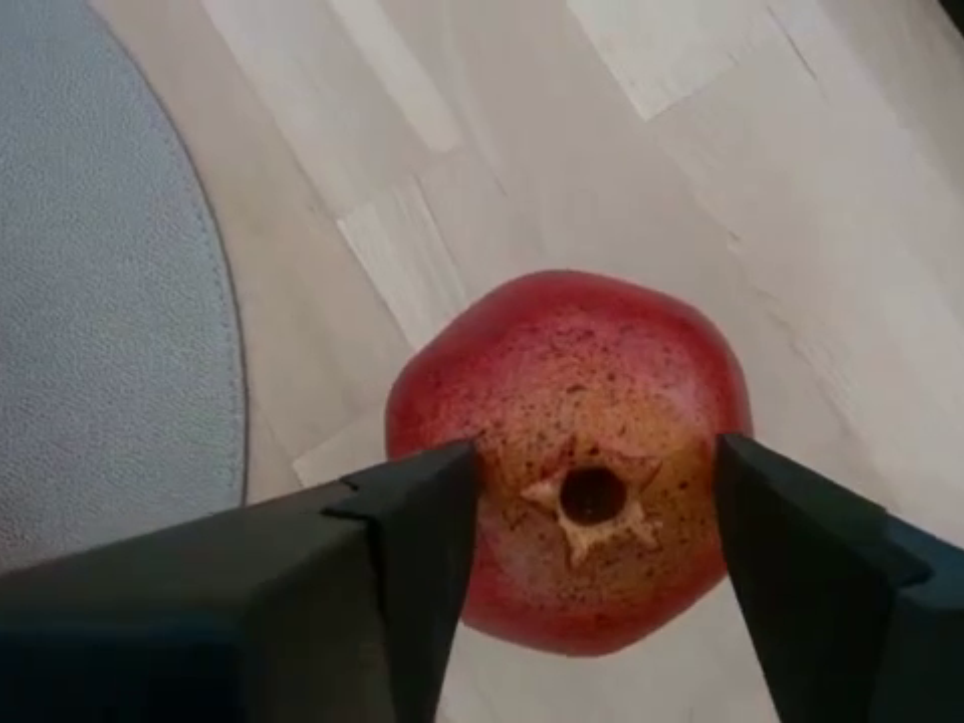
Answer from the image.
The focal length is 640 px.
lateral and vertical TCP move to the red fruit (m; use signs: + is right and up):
(-0.005, 0.005)
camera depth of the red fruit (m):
0.100
